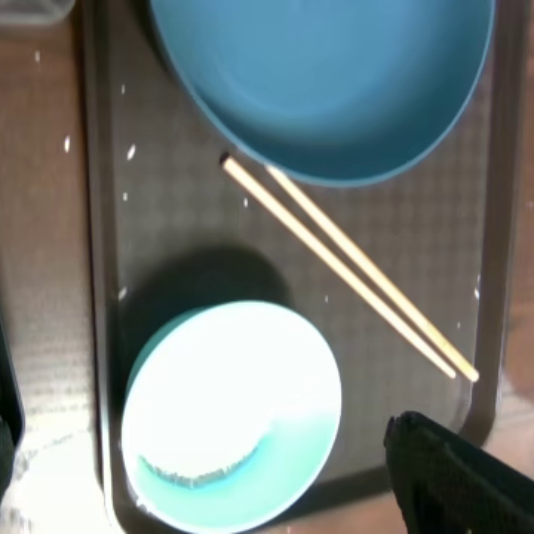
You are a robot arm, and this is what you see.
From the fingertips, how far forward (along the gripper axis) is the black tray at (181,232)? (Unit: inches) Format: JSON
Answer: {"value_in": 7.1}
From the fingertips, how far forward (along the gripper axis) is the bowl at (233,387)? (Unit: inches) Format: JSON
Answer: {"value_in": 6.1}
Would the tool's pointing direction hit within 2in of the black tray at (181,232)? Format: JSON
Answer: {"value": true}
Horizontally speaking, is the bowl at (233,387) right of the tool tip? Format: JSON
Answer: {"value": true}
